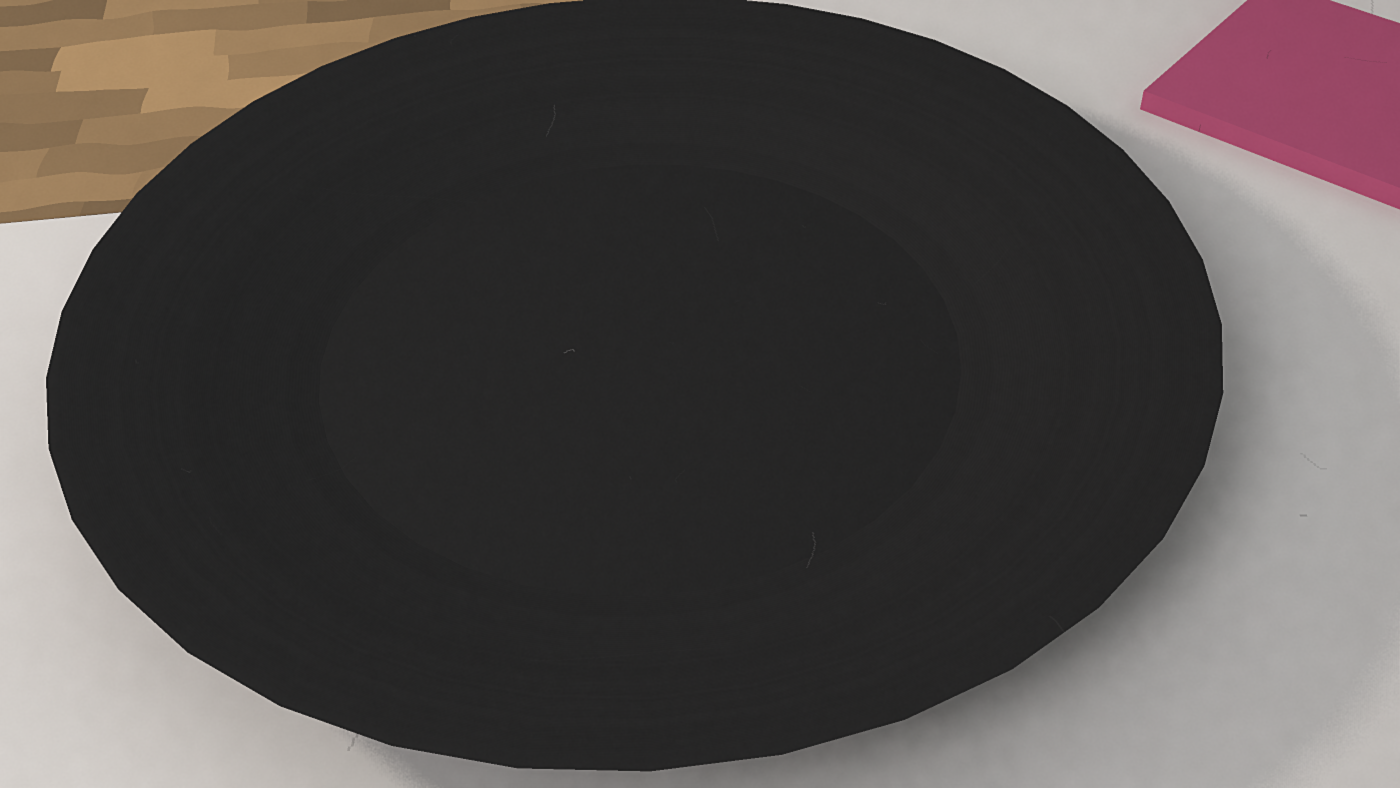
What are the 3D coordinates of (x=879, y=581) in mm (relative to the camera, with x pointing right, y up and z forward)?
(37, -39, 338)

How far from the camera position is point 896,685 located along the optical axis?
30.3 centimetres

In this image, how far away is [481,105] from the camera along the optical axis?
463mm

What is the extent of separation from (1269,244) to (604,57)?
0.192m

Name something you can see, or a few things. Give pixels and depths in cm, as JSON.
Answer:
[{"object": "plate", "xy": [634, 383], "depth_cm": 39.1}]

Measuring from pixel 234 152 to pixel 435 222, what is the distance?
5.6 centimetres

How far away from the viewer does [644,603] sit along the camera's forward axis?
0.340m

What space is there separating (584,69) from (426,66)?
4.5 centimetres

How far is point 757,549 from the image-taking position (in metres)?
0.352

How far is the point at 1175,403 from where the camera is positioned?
1.169 feet

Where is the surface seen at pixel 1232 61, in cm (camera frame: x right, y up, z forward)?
(15.8, 9.9, 48.5)

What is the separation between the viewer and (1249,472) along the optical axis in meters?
0.371

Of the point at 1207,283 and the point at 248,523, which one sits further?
the point at 1207,283

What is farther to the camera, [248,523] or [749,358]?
[749,358]

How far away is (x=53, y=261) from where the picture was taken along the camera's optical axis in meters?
0.437

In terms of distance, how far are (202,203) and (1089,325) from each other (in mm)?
226

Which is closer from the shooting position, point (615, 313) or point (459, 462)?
point (459, 462)

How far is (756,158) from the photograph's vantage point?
0.455 metres
